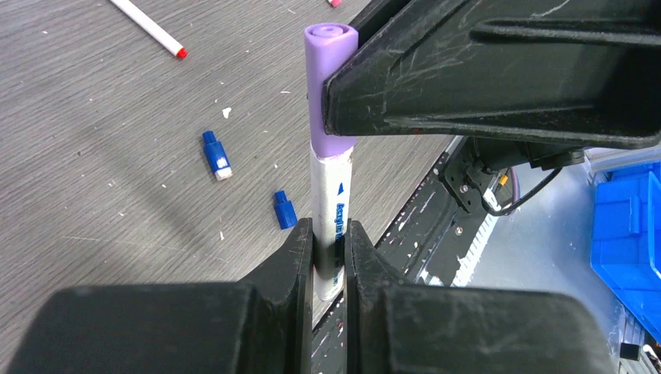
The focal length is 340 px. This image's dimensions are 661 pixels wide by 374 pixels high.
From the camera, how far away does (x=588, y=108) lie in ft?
0.27

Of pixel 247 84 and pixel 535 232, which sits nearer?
pixel 247 84

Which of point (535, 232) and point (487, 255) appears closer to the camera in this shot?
point (487, 255)

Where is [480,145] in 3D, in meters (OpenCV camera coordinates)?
(0.199, -0.058, 0.445)

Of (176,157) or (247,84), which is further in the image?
(247,84)

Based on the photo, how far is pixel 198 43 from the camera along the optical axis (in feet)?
0.95

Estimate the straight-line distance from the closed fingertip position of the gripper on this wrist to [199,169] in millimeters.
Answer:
161

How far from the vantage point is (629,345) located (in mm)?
584

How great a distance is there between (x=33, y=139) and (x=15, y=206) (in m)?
0.04

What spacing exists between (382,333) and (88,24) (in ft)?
1.03

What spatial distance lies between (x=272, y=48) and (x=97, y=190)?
200mm

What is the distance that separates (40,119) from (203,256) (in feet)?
0.46

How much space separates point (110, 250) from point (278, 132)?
16.4 cm

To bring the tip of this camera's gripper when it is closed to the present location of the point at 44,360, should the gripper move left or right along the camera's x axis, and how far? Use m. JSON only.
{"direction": "left", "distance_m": 0.023}

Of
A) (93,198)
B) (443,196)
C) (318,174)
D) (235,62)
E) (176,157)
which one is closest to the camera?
(318,174)

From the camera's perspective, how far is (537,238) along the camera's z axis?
51.5cm

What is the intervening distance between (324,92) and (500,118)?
43 millimetres

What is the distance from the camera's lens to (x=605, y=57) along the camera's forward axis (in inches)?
2.97

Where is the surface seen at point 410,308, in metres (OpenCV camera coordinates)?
(0.008, 0.012, 0.033)

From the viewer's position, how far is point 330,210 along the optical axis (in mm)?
107

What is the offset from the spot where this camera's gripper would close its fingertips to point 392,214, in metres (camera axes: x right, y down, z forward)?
(0.071, 0.010, 0.220)

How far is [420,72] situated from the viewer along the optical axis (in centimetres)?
6.9

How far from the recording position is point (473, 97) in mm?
76

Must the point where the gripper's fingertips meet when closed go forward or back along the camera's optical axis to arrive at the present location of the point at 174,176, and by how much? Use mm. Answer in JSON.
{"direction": "forward", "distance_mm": 109}

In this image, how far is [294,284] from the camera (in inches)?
3.03

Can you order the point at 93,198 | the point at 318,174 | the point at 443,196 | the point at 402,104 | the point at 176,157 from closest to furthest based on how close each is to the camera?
the point at 402,104 < the point at 318,174 < the point at 93,198 < the point at 176,157 < the point at 443,196

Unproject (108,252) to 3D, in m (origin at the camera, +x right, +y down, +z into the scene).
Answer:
(-0.150, 0.043, 0.226)
